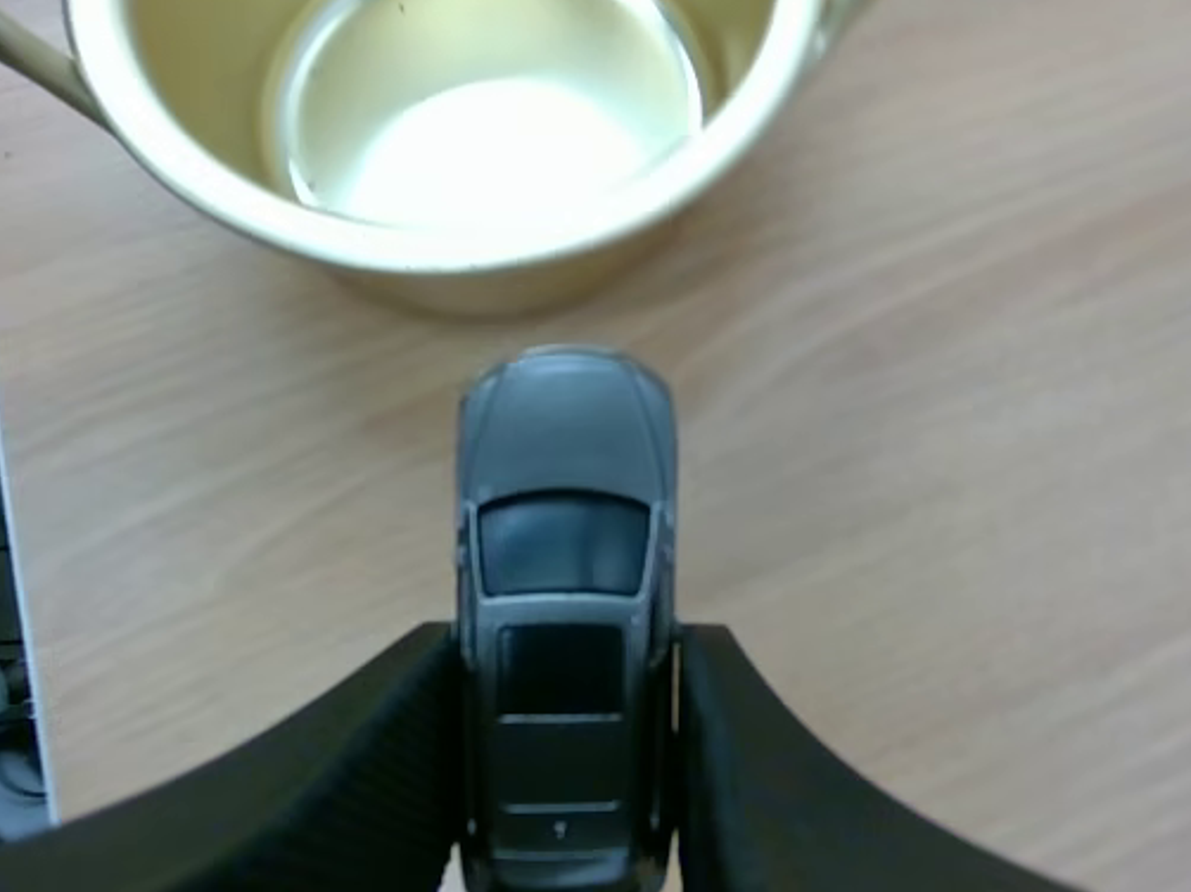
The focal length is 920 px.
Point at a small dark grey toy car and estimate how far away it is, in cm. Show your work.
Pixel: (561, 615)
Edge pixels: (459, 631), (674, 631)
Apparent size = 674 - 459 = 215 px
True size ≈ 2.5 cm
Depth = focal length * true size / apparent size = 920 * 2.5 / 215 = 10.7 cm
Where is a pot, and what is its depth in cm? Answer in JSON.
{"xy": [461, 34], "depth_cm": 26.9}
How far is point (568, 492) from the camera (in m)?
0.106
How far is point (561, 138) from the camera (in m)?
0.259
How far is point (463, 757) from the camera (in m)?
0.110
